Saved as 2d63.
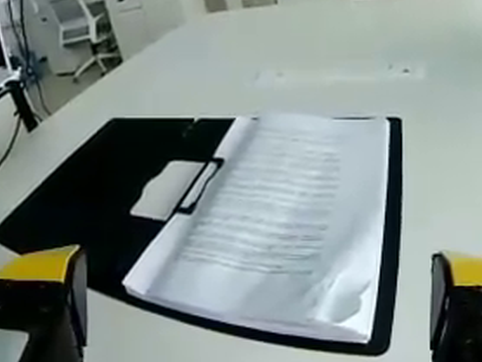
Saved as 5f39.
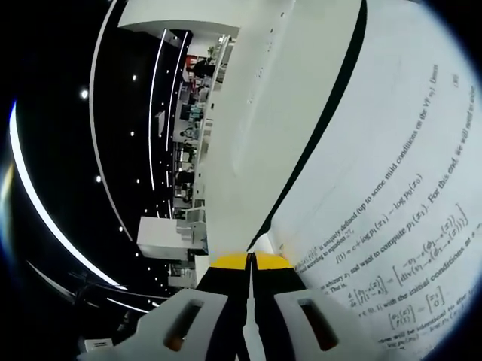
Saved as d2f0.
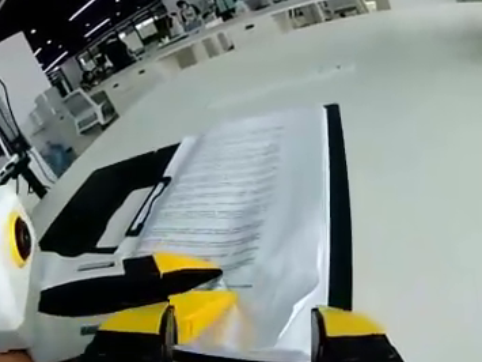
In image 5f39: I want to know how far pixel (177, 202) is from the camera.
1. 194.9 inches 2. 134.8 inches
1. 194.9 inches

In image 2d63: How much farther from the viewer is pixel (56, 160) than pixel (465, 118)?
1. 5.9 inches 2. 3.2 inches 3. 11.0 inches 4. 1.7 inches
1. 5.9 inches

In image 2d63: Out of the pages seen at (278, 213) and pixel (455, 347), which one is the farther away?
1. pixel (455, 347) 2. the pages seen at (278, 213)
2. the pages seen at (278, 213)

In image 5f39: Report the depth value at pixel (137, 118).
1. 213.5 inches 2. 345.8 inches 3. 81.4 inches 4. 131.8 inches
4. 131.8 inches

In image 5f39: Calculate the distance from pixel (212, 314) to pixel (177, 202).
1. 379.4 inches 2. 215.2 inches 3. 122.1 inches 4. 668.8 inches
2. 215.2 inches

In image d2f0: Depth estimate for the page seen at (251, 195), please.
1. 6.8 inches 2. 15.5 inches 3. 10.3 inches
3. 10.3 inches

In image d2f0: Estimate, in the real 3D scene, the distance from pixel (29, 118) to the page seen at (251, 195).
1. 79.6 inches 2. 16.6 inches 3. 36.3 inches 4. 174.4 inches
4. 174.4 inches

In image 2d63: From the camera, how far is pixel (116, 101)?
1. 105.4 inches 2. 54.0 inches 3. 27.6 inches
3. 27.6 inches

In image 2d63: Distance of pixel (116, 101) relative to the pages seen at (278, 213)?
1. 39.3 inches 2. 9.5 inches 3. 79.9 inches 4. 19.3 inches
4. 19.3 inches

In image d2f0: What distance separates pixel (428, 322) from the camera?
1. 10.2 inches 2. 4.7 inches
2. 4.7 inches

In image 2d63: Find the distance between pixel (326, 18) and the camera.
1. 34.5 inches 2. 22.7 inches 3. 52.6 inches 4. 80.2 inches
1. 34.5 inches

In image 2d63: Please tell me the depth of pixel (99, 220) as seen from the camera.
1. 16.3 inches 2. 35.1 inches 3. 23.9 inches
1. 16.3 inches

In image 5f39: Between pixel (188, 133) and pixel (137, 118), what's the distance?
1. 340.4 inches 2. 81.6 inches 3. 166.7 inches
2. 81.6 inches

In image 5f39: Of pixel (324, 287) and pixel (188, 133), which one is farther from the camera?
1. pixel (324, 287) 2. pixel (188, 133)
2. pixel (188, 133)

